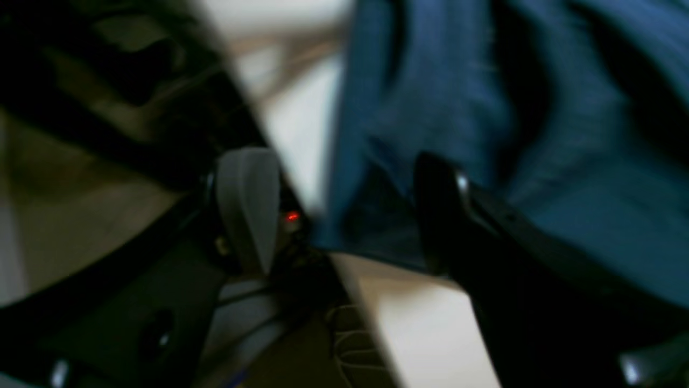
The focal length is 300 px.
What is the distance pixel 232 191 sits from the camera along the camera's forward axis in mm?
80

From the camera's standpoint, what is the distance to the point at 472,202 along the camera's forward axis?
3.06 inches
